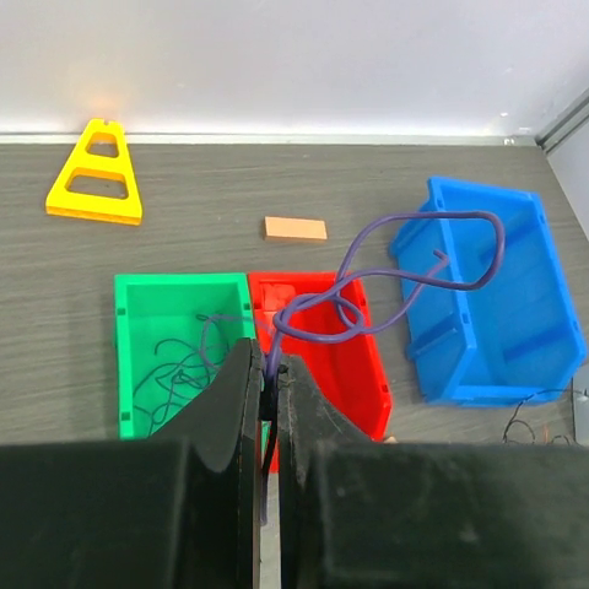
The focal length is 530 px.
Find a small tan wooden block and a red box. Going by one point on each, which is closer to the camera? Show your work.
Small tan wooden block: at (284, 230), depth ≈ 61.7 cm
Red box: at (345, 367), depth ≈ 55.2 cm
Comparison: 55.2 < 61.7
Closer to the camera: red box
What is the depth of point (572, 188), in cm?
87.5
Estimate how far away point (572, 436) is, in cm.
64.4
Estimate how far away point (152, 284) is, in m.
0.467
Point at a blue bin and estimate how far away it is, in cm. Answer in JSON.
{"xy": [497, 349], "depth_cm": 65.7}
